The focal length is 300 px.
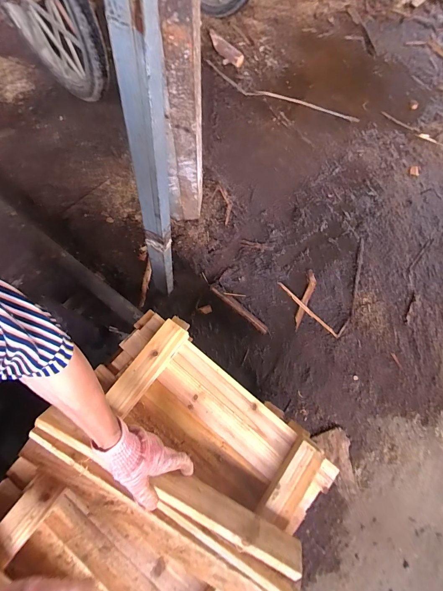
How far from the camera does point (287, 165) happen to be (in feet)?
4.05

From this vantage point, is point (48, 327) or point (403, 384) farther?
point (403, 384)

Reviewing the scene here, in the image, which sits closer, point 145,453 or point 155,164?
point 145,453

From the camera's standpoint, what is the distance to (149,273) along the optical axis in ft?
3.38

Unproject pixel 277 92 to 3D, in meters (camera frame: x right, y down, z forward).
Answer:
(0.256, -0.921, 1.364)

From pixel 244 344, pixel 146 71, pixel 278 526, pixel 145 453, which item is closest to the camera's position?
pixel 146 71

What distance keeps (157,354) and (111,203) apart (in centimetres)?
74.5

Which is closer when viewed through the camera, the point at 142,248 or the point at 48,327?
the point at 48,327

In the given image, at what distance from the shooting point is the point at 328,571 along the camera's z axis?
0.84 meters

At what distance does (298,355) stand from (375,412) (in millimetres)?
294

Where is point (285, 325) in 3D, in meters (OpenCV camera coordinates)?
(0.221, 0.102, 1.041)

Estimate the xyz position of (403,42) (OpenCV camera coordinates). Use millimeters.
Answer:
(909, -1260, 1499)

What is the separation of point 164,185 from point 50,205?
74.2 cm

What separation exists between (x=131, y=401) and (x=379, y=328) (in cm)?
86.6

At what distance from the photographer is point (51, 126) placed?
4.005ft

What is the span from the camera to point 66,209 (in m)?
1.10

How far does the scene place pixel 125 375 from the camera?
590 mm

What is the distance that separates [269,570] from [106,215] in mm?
1086

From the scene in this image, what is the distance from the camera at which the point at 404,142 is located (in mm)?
1322

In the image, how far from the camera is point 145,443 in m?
0.47

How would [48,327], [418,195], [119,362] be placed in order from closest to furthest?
[48,327], [119,362], [418,195]

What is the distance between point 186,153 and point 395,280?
865mm

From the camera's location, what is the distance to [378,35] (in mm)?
1517
